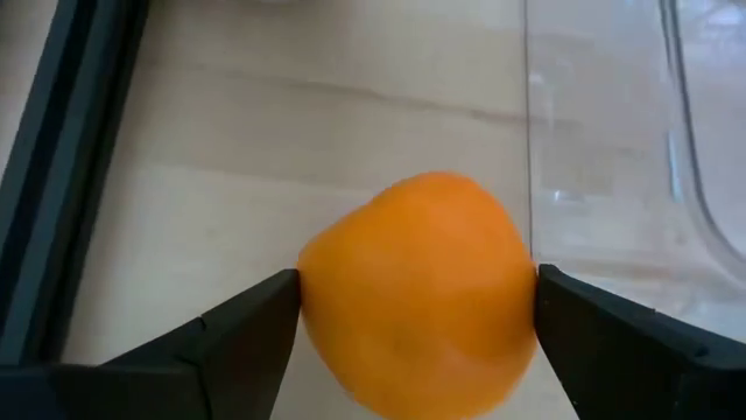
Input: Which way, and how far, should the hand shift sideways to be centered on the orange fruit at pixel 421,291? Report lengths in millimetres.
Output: right 1 millimetre
